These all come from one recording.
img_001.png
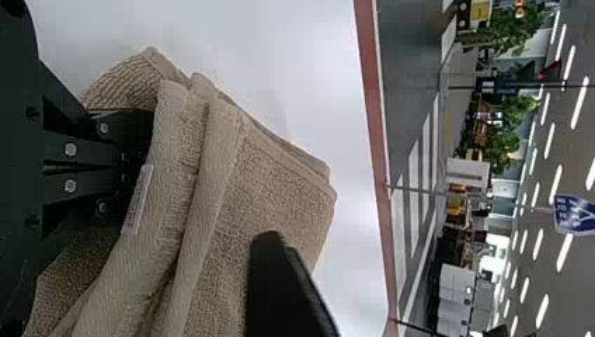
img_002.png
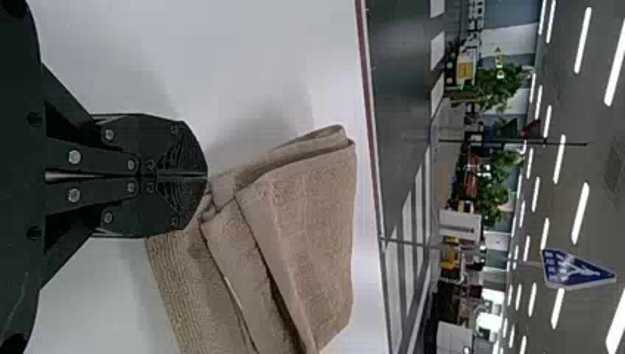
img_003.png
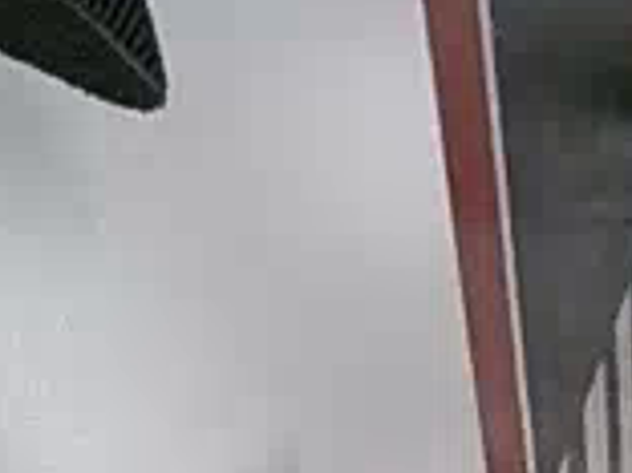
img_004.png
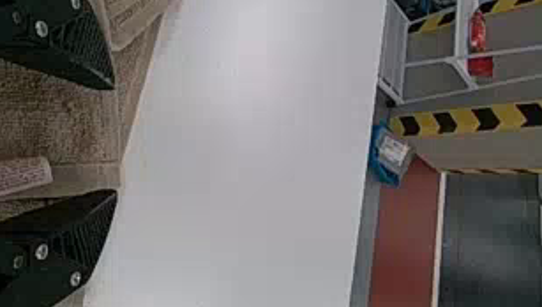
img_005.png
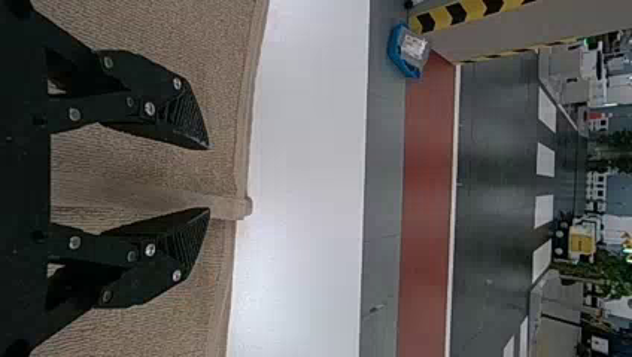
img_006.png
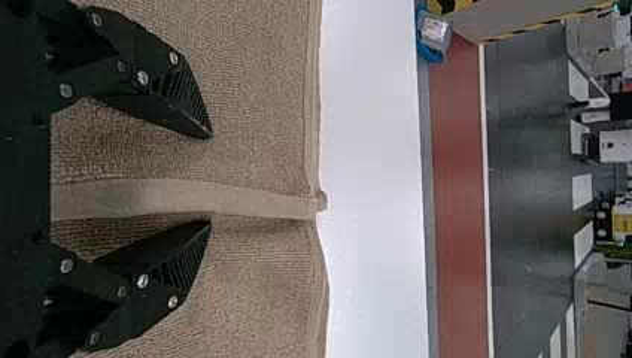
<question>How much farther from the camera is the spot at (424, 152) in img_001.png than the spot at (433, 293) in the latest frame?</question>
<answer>2.8 m</answer>
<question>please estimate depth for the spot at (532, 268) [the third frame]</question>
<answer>3.6 m</answer>
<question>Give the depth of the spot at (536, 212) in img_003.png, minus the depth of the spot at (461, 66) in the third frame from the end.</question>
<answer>1.9 m</answer>
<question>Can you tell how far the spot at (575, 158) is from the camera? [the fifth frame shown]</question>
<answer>9.9 m</answer>
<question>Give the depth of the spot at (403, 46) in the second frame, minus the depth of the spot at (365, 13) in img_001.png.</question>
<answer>1.8 m</answer>
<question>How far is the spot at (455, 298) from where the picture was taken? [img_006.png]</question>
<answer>2.2 m</answer>
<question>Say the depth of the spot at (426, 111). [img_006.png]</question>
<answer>2.0 m</answer>
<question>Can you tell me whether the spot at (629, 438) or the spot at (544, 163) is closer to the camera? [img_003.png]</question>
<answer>the spot at (544, 163)</answer>
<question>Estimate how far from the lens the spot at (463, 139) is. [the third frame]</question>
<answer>2.8 m</answer>
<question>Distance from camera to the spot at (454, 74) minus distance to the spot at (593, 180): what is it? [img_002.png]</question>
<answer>2.7 m</answer>
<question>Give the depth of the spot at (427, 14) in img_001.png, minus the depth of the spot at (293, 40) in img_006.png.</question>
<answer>3.8 m</answer>
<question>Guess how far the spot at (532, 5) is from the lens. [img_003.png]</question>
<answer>3.5 m</answer>
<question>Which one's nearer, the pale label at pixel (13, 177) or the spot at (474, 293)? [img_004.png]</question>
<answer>the pale label at pixel (13, 177)</answer>
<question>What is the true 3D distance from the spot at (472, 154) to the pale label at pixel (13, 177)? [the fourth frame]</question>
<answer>2.5 m</answer>
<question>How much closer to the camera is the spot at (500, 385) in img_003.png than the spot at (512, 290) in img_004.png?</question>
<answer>1.0 m</answer>
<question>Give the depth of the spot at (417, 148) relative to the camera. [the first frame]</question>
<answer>4.4 m</answer>
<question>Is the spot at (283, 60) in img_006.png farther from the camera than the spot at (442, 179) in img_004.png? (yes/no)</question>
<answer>no</answer>
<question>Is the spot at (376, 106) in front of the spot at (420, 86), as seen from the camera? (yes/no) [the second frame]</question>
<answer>yes</answer>
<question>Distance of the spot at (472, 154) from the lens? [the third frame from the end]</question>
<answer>2.3 m</answer>
